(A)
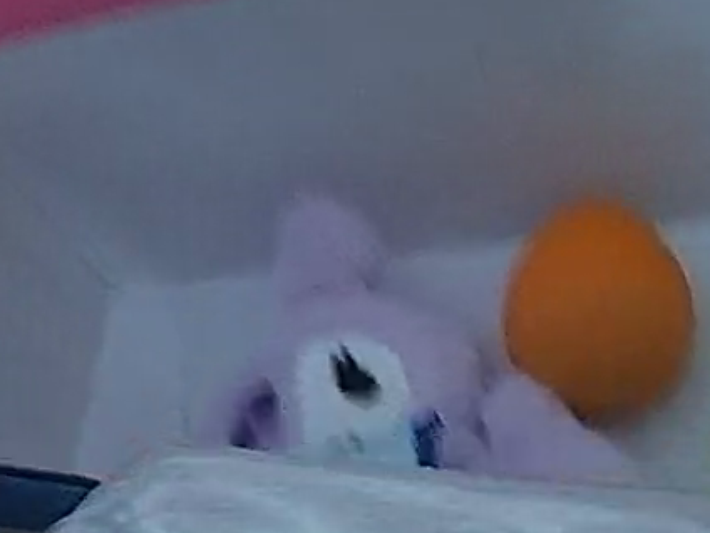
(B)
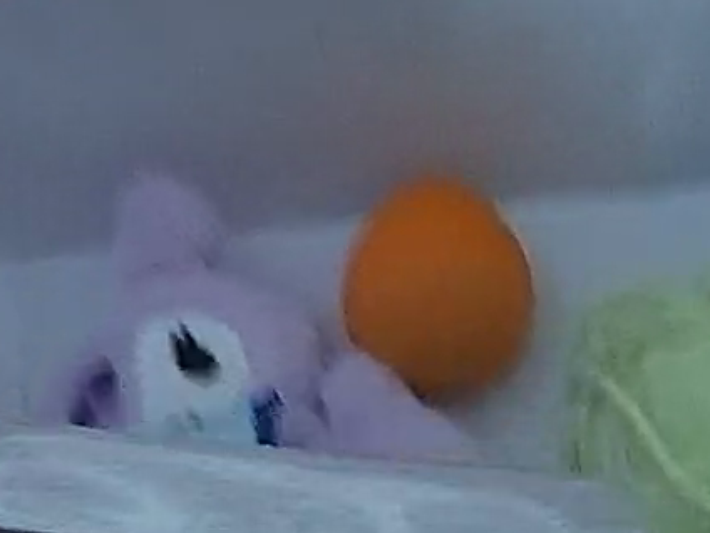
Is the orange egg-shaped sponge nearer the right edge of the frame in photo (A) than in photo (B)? Yes
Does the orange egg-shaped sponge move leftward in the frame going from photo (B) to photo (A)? No
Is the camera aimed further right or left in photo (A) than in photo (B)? Left
